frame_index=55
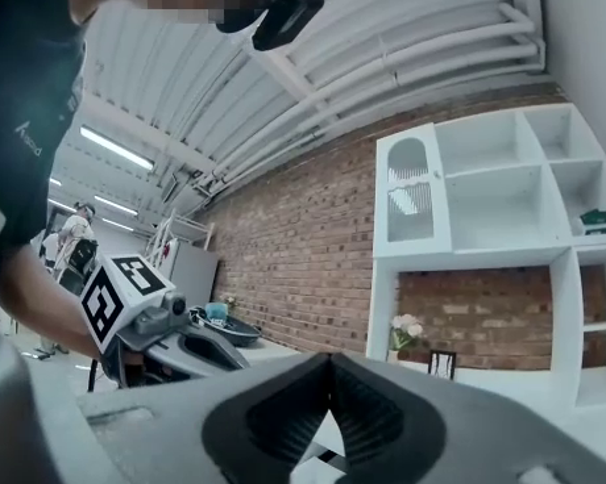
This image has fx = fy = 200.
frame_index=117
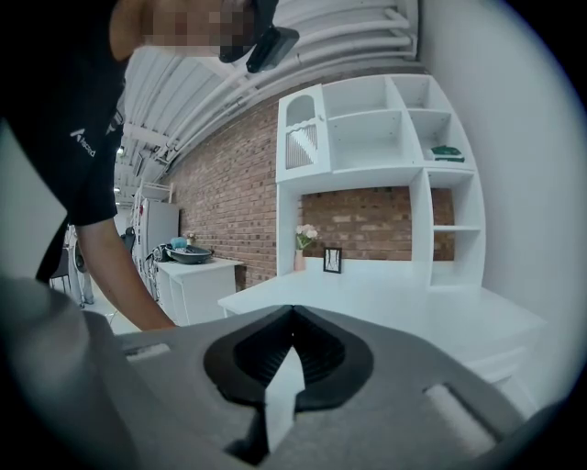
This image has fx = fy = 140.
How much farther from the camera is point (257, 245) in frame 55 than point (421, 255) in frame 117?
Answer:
5.4 ft.
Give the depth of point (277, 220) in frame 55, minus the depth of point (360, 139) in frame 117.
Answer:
4.2 ft.
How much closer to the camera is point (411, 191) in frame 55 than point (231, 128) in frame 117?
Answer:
2.6 ft.
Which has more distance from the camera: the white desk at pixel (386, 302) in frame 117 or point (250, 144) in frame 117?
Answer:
Point (250, 144) in frame 117.
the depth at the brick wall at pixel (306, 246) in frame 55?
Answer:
5.3 ft.
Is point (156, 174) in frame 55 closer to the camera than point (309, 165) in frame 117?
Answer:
No.
